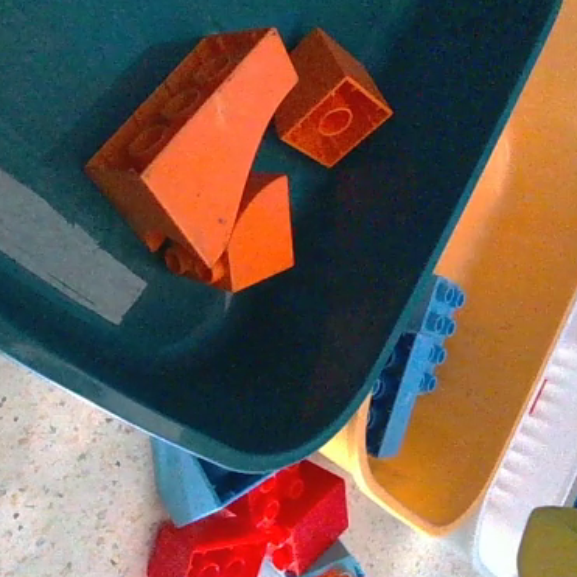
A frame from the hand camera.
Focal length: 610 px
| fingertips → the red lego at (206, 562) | 16.4cm. |
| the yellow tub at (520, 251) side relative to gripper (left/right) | Right. |
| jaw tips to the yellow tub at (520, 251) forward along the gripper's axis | 26.9cm. |
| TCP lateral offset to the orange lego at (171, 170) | 1.4cm to the left. |
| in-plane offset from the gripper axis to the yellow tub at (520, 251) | 17.6cm to the right and 5.6cm down. |
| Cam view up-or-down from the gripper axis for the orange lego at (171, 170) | Up. |
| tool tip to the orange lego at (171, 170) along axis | 9.7cm. |
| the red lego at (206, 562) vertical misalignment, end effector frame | 12.7cm down. |
